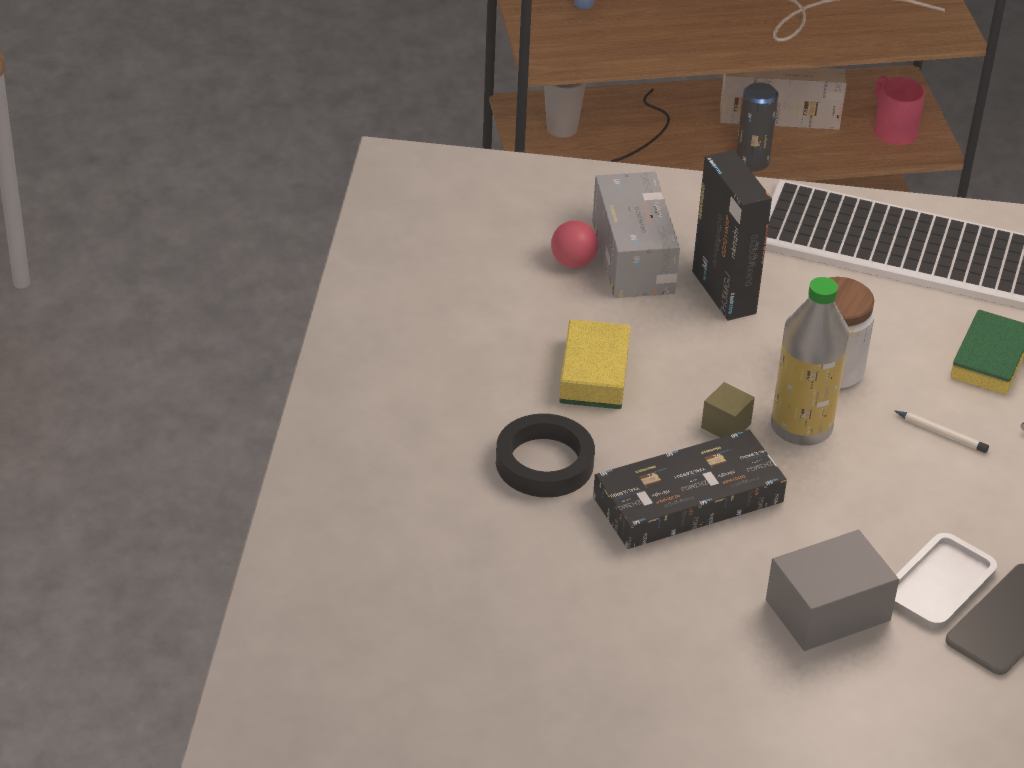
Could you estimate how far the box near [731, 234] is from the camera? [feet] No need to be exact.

9ft

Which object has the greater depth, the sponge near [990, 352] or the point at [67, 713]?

The point at [67, 713]

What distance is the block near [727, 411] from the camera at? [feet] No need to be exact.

9ft

